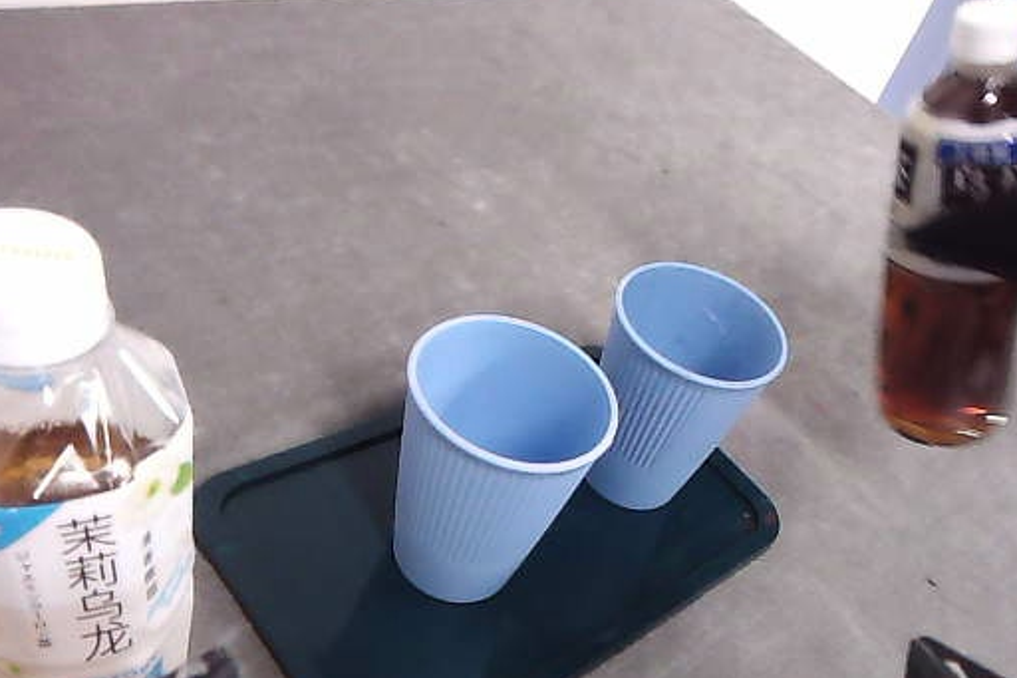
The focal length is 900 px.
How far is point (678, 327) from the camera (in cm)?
45.8
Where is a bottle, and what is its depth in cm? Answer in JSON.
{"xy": [58, 466], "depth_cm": 19.4}
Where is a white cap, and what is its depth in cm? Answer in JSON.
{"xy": [18, 277], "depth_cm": 17.5}
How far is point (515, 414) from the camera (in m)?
0.39
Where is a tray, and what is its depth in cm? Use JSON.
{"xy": [404, 675], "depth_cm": 37.4}
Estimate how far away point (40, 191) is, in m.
0.50
